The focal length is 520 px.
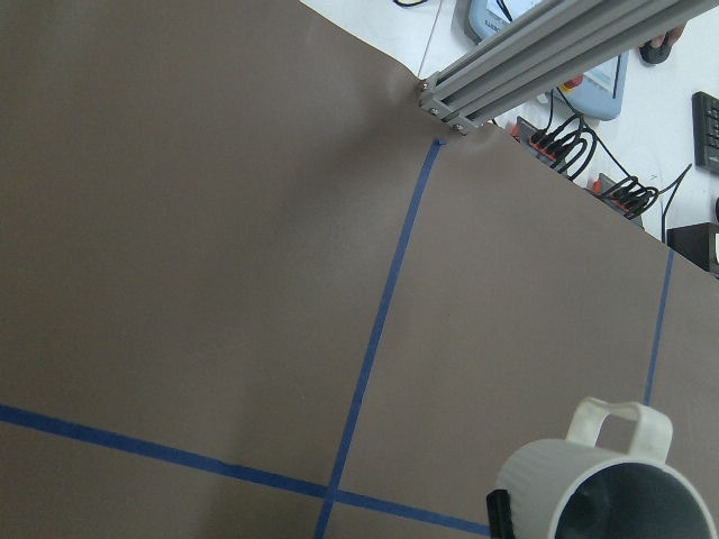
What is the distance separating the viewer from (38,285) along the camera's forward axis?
35.9 centimetres

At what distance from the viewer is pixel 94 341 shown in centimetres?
37.2

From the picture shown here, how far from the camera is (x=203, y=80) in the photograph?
16.84 inches

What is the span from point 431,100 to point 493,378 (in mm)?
288

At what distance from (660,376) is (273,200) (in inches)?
21.57

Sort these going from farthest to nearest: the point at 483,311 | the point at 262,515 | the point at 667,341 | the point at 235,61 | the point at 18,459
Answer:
the point at 667,341 → the point at 483,311 → the point at 235,61 → the point at 262,515 → the point at 18,459

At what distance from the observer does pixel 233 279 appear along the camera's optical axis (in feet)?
1.387

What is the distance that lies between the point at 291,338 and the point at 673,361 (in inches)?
21.05

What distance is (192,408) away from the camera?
1.306 ft

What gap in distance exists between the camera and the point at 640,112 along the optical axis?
88.2cm

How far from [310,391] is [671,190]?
0.777 metres

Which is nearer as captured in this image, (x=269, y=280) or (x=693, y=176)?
(x=269, y=280)

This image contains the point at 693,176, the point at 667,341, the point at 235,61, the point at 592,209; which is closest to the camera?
the point at 235,61

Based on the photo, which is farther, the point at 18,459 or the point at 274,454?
the point at 274,454

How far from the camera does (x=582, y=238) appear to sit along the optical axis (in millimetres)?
626

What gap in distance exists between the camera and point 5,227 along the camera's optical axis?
1.159 feet

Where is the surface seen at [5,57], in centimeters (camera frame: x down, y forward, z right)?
(-15.1, 36.3, -24.9)

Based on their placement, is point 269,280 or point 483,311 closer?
point 269,280

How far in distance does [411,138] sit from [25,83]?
1.070ft

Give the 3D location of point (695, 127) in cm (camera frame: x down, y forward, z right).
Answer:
(-26.6, 95.3, 61.5)

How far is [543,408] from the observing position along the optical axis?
1.867ft

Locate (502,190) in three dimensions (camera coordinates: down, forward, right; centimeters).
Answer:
(-9.0, 57.2, 15.6)
